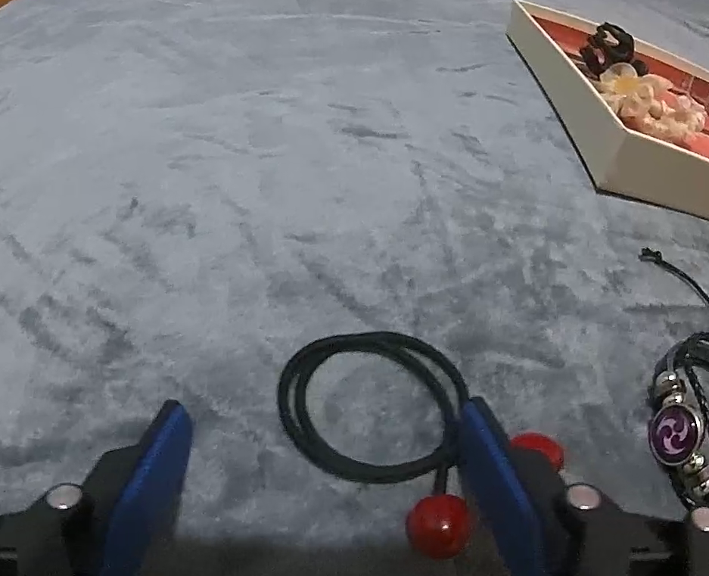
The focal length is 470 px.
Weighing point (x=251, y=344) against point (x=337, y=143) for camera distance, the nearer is point (x=251, y=344).
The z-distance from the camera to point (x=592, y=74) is 318 mm.
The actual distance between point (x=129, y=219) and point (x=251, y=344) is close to 77 mm.
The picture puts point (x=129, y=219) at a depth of 165 mm.
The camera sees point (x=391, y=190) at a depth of 188 mm.
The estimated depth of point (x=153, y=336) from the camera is 133 mm.
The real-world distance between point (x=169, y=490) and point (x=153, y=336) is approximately 59 mm.
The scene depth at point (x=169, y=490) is 87 mm.
